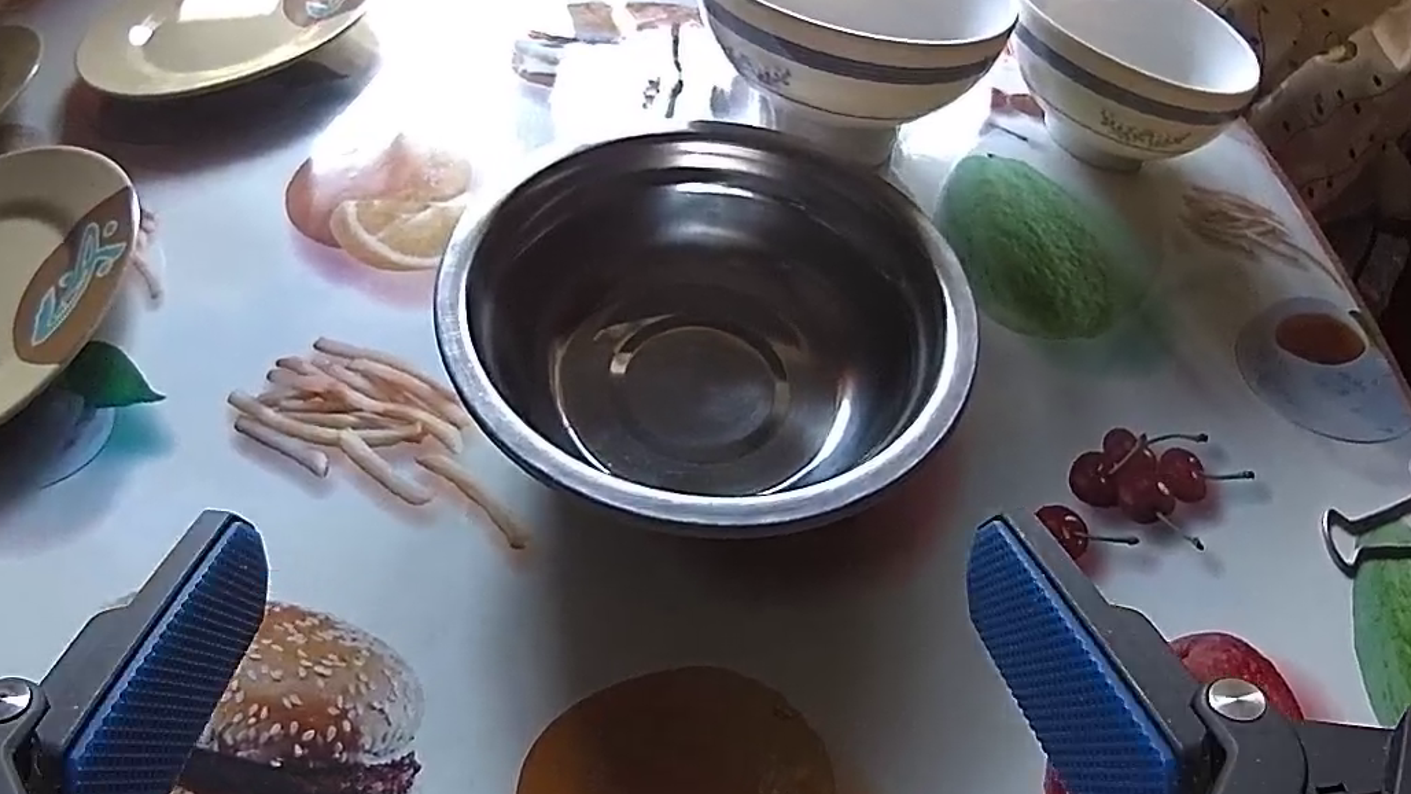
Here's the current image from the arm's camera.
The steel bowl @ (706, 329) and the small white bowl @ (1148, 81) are 17.4cm apart.
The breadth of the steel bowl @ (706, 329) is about 12.6cm.
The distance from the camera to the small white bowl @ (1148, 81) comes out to 23.7cm.
